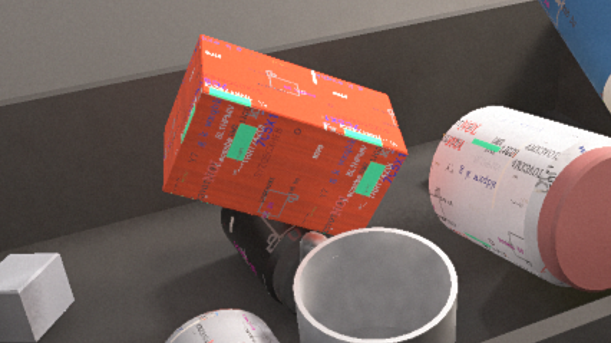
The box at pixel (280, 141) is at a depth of 52 cm.
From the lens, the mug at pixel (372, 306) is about 54 cm away.
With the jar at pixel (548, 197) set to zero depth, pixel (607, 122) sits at 34 cm.
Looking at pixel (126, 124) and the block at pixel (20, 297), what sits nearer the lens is the block at pixel (20, 297).
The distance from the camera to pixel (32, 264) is 57 cm.
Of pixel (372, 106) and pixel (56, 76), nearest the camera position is pixel (372, 106).
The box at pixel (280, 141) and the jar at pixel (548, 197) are 16 cm apart.
